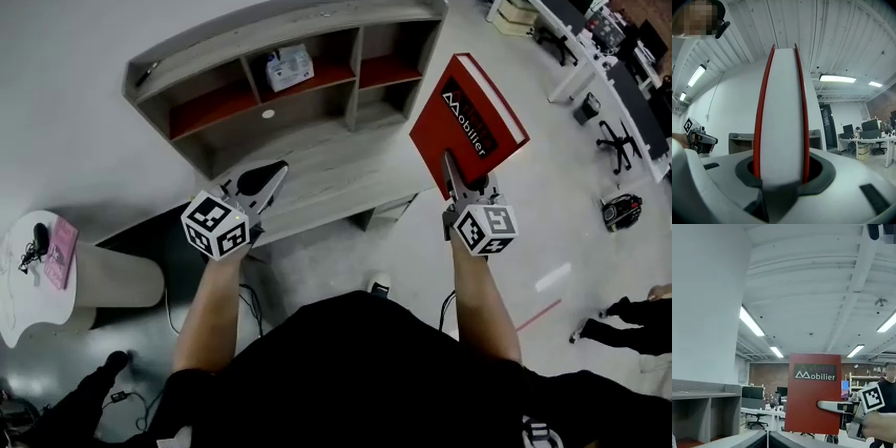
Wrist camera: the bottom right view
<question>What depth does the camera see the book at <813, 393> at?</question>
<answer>Approximately 343 millimetres</answer>
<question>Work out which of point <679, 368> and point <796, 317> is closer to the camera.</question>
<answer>Point <679, 368></answer>
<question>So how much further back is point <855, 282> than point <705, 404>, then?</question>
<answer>Approximately 1333 millimetres</answer>
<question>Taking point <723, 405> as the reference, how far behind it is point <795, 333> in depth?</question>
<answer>Approximately 3099 millimetres</answer>
